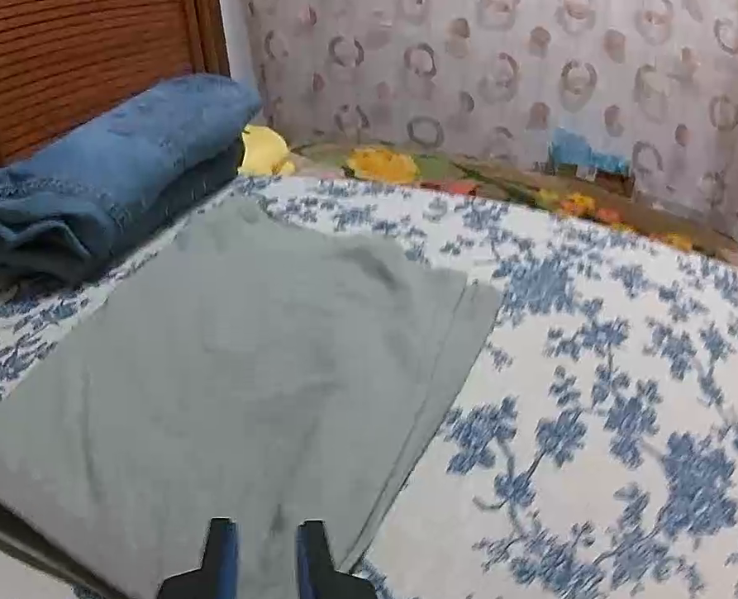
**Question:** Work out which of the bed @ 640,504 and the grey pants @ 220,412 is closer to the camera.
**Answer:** bed

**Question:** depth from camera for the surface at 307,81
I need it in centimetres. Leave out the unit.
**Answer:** 212.9

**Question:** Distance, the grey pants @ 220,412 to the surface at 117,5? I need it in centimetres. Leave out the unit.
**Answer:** 112.4

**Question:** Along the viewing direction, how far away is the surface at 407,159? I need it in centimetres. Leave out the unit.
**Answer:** 145.9

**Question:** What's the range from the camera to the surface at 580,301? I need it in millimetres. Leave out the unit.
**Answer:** 317

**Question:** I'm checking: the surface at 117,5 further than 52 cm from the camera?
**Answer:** Yes

